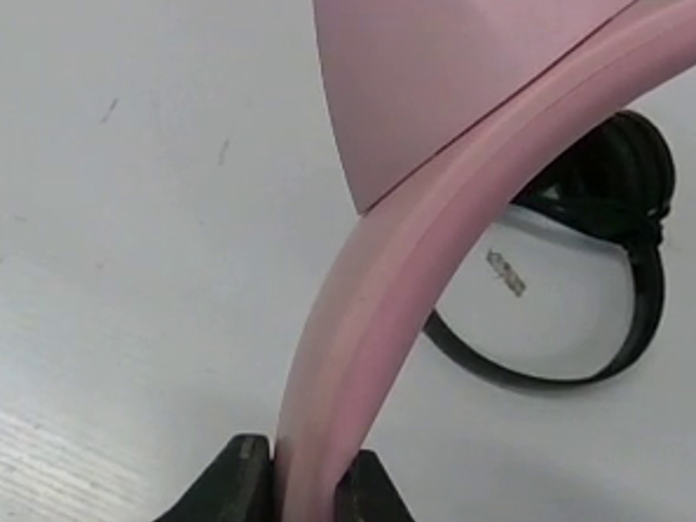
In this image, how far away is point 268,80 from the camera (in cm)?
53.5

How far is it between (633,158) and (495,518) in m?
0.208

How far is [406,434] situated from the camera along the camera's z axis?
1.606 ft

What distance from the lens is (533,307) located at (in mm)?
533

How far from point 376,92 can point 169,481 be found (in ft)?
1.193

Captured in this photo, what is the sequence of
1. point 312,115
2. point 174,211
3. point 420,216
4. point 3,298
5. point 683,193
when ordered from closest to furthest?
point 420,216 → point 3,298 → point 174,211 → point 312,115 → point 683,193

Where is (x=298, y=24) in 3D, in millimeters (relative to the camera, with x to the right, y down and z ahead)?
(-29, -136, 551)

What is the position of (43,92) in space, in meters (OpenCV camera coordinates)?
(-0.162, -0.089, 0.498)

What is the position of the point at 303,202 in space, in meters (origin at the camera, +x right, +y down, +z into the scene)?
(-0.025, -0.031, 0.516)

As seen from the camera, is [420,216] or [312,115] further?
[312,115]

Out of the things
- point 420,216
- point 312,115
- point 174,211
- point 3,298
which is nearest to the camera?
point 420,216

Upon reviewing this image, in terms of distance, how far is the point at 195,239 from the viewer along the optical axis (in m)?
0.494

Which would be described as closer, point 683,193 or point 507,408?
point 507,408

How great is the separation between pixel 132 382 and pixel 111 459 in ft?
0.132

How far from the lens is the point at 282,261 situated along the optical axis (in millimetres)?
503

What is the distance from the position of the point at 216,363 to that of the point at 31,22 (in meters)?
0.211

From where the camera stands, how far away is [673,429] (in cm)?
53.1

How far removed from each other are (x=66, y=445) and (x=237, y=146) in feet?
0.612

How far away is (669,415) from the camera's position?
1.748ft

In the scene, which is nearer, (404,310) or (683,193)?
(404,310)

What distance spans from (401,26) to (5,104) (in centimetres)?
41.5

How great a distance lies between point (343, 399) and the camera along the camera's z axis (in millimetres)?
120

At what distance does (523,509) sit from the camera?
49.2cm
